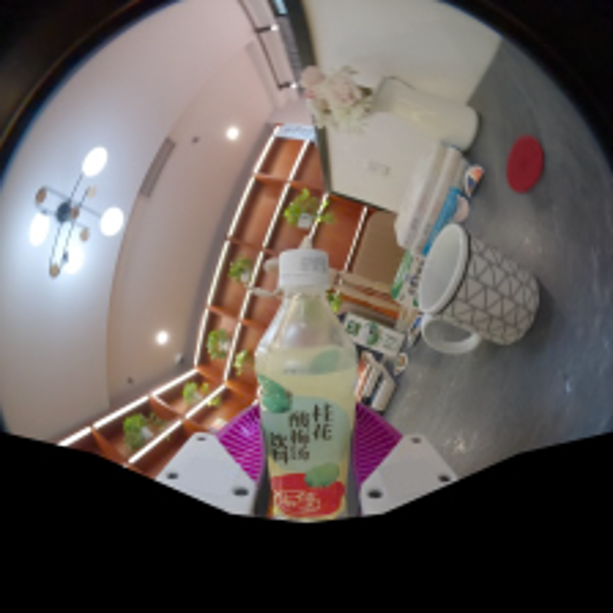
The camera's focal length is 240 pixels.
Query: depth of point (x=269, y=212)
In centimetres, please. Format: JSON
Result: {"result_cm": 258.2}
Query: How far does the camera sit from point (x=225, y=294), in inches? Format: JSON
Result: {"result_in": 107.3}
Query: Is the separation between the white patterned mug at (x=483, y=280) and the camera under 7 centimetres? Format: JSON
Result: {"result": false}
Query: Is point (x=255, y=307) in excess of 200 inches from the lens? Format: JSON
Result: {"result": false}
